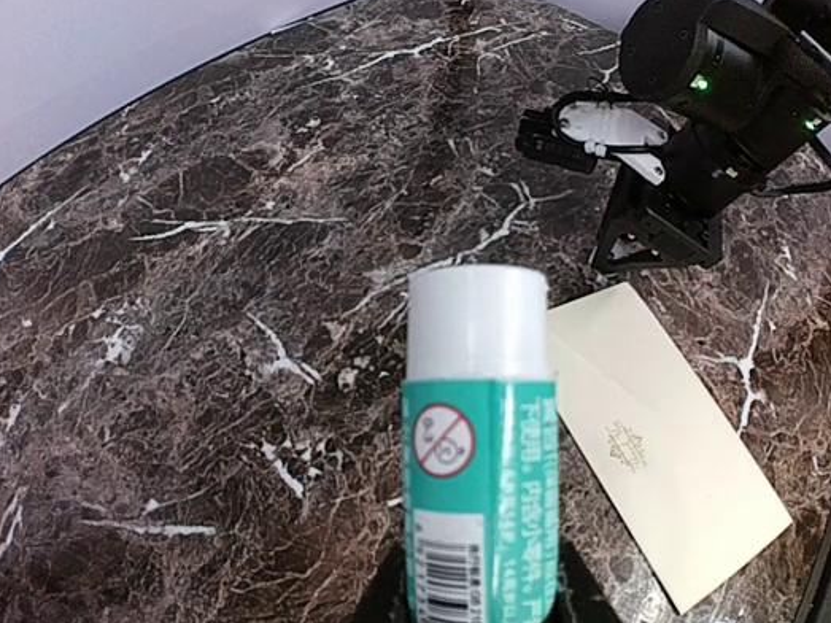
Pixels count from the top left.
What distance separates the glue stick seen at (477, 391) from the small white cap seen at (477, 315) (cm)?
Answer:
about 1.0 centimetres
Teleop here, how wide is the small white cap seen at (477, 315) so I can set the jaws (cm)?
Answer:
about 2.0 centimetres
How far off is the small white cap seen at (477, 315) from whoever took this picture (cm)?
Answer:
about 7.4 centimetres
